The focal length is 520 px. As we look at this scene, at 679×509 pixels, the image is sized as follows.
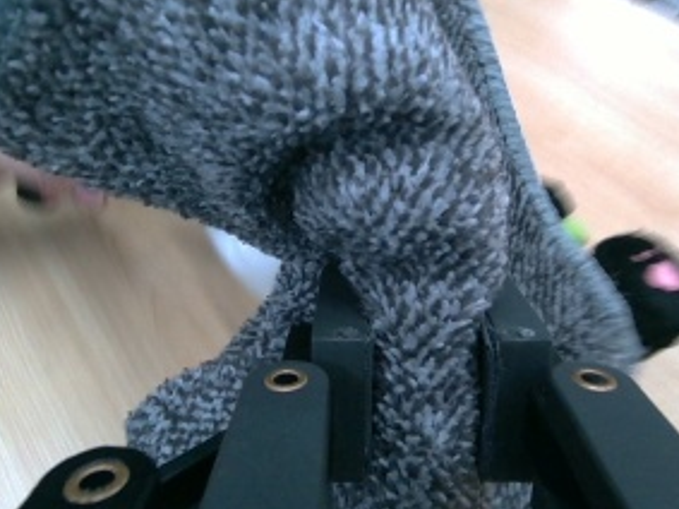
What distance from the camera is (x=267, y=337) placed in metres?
0.098

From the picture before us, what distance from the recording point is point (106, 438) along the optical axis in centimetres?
27.4

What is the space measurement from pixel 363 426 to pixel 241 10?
60 mm

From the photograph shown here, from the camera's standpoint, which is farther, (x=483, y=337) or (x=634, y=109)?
(x=634, y=109)

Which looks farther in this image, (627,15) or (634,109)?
(627,15)

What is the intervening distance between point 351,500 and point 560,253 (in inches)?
2.53

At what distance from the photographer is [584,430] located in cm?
5.9

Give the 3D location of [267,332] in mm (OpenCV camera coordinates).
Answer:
(-13, 15, 99)

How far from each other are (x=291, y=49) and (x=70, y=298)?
0.306 meters

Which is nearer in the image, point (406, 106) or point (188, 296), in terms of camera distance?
point (406, 106)

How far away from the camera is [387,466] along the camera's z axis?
80 millimetres

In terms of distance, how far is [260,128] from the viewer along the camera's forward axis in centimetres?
7.4

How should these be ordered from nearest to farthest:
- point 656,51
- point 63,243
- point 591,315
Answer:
point 591,315 < point 63,243 < point 656,51

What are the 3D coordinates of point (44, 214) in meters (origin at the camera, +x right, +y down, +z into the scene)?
(-0.203, -0.027, 0.369)

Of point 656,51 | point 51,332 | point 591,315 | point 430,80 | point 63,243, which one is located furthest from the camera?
point 656,51

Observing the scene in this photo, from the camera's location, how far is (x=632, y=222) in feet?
1.052

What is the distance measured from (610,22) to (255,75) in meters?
0.475

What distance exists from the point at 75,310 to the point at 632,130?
1.285 ft

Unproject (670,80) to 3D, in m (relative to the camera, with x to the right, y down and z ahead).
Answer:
(0.256, -0.135, 0.391)

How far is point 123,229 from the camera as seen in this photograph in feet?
1.163

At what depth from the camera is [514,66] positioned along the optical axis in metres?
0.415

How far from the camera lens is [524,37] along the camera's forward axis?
435 mm

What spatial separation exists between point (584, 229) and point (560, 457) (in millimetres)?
289
